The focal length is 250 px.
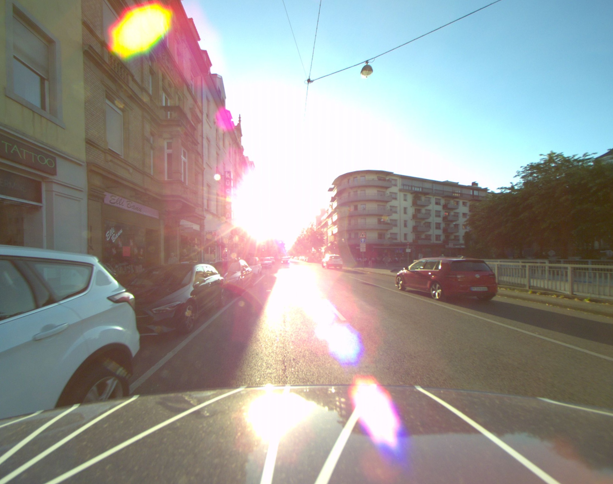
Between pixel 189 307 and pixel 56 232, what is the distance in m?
5.11

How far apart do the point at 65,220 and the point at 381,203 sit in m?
51.1

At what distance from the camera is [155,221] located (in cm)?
1198

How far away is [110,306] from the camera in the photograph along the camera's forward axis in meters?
2.32

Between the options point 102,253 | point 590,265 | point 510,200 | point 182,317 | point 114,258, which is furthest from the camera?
point 510,200

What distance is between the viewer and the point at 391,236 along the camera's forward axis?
54.0 meters

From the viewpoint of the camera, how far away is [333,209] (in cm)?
6249

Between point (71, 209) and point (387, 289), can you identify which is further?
point (387, 289)

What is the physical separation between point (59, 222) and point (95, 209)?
1400 millimetres

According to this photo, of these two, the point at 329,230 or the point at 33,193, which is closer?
the point at 33,193

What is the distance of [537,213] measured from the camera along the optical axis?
65.1 ft

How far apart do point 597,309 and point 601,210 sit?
14489mm

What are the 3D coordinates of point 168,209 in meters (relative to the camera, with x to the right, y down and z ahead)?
(-7.02, -1.65, 12.42)

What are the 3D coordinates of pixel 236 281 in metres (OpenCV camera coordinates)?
(-2.74, 1.55, 9.53)

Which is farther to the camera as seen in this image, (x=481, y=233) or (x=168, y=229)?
(x=481, y=233)

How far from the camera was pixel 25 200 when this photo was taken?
6.14m

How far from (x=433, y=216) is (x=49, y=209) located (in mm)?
64357

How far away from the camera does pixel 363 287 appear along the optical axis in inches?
518

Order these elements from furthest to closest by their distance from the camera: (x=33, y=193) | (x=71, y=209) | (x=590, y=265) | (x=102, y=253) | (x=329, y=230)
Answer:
(x=329, y=230), (x=590, y=265), (x=102, y=253), (x=71, y=209), (x=33, y=193)

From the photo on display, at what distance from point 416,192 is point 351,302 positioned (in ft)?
181

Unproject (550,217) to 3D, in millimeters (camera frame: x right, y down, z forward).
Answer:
(17186, -1666, 19451)

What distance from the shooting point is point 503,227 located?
22.4 m

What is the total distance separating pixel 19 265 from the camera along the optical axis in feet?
22.8
